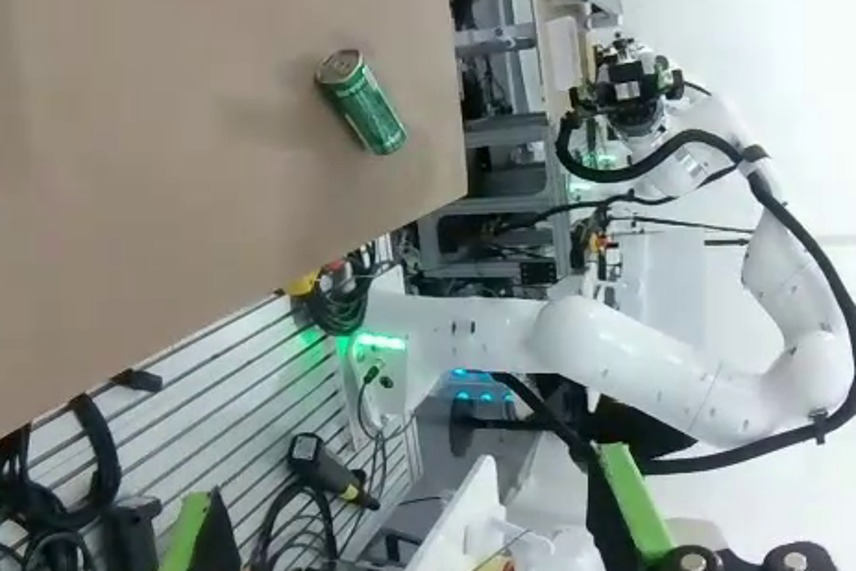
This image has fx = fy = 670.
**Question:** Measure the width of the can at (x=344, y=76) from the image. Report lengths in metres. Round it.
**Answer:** That'd be about 0.05 metres.

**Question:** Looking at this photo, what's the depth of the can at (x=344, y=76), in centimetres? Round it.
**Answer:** Its depth is about 68 centimetres.

